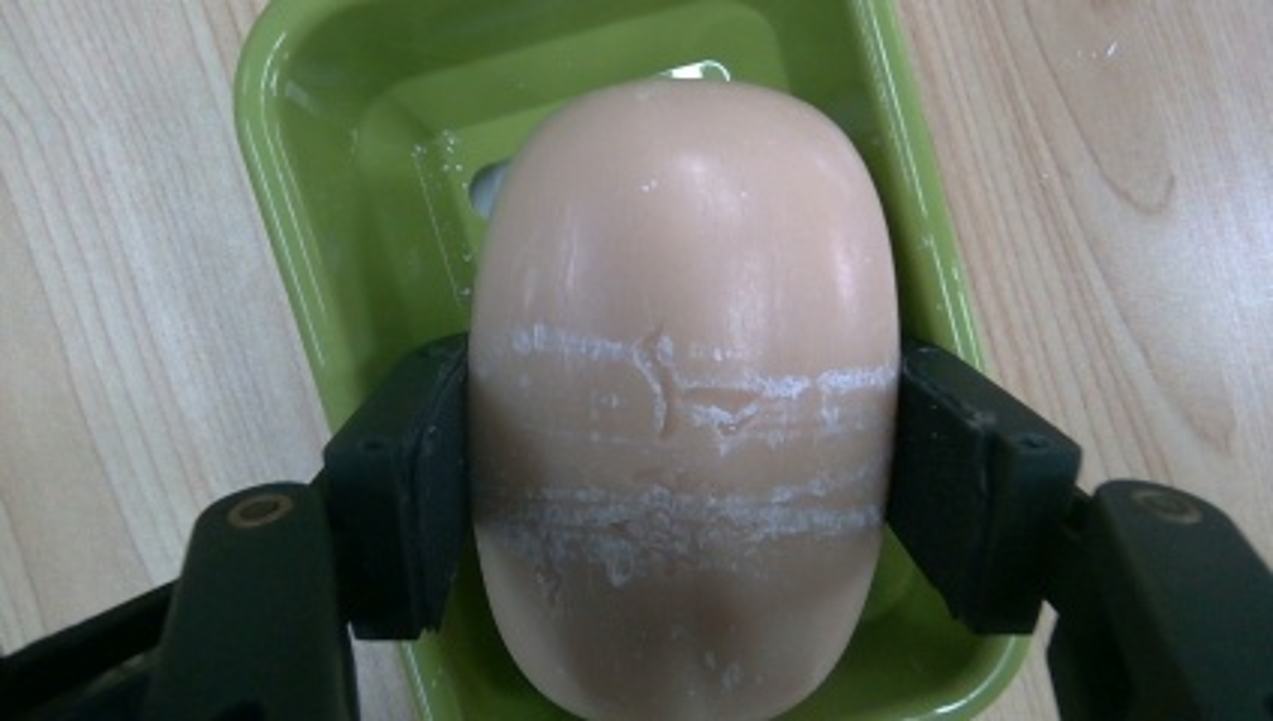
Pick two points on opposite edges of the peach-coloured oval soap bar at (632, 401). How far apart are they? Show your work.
Actual span ≈ 5.4 cm
Edge pixels: (469, 401), (893, 401)
Span in pixels = 893 - 469 = 424 px
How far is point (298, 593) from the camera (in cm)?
5.5
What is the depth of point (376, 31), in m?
0.094
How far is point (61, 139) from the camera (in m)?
0.120
